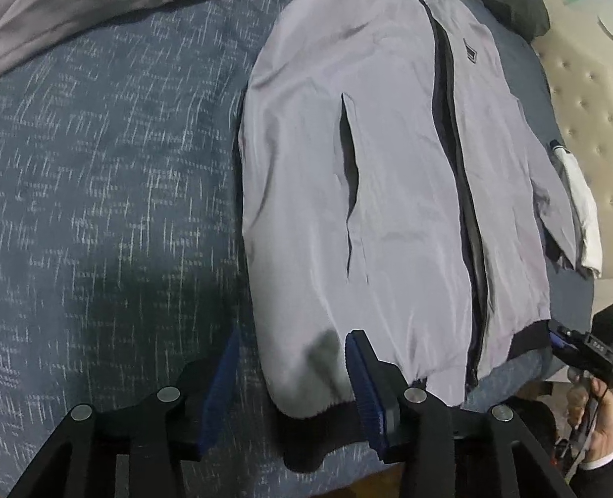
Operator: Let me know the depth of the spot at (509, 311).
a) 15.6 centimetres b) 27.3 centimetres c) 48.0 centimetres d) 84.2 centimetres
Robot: b)
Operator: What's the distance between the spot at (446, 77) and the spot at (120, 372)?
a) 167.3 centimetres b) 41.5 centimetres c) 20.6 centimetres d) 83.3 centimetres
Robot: b)
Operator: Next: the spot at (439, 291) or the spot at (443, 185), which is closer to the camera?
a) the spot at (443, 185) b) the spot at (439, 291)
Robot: b)
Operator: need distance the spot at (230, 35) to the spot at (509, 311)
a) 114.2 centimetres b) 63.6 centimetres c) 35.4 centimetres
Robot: c)
